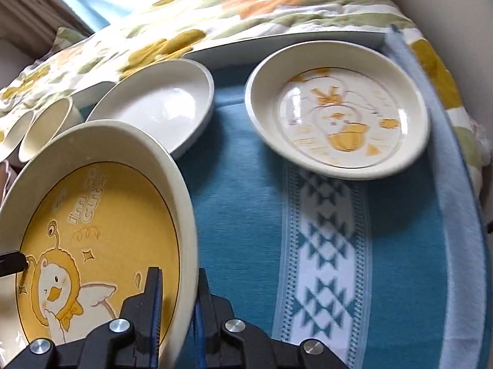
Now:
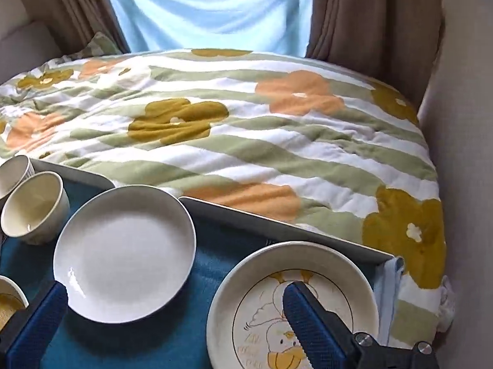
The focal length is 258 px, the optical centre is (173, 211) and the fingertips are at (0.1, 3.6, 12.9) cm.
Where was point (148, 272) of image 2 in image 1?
[176, 122]
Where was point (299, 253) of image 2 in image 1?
[305, 53]
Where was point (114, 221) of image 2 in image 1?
[131, 107]
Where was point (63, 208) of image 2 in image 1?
[78, 116]
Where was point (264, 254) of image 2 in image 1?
[275, 60]
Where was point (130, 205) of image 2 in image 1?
[141, 89]
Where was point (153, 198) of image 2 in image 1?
[160, 73]
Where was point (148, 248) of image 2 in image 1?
[170, 108]
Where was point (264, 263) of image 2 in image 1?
[277, 67]
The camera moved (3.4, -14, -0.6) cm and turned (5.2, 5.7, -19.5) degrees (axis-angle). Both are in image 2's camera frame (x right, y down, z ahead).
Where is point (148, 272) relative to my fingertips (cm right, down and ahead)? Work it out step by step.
Match in image 1: (176, 122)
Lens distortion: small
Corrected for the turn = (176, 122) rotated by (-5.2, -5.7, 19.5) degrees = (176, 149)
Shift in y = 149 − 272 = -123 px
Pixels from centre = 149 − 211 = -62 px
Depth = (focal length × move down − pixels from centre × move ahead) / shift = (258 × (-14) − (-62) × (-0.6)) / (-123) = (-3612 − 37.2) / (-123) = -3649.2 / (-123) = 29.7 cm
Right of the camera ≈ -3.0 cm
Down from the camera ≈ 7.3 cm
Offset = (right, down, depth) − fingertips = (-3.0, 7.3, 29.7) − (0.1, 3.6, 12.9) = (-3.1, 3.7, 16.8) cm
Between the fingers? no
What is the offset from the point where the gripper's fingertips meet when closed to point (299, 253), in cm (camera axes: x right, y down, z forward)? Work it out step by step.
Match in image 1: (305, 53)
Lens distortion: too large to triangulate
Depth by eye ≈ 24.3 cm
Right of the camera ≈ 13.2 cm
Down from the camera ≈ 4.4 cm
Offset = (right, down, depth) − fingertips = (13.2, 4.4, 24.3) − (0.1, 3.6, 12.9) = (13.1, 0.8, 11.4) cm
Between the fingers? no
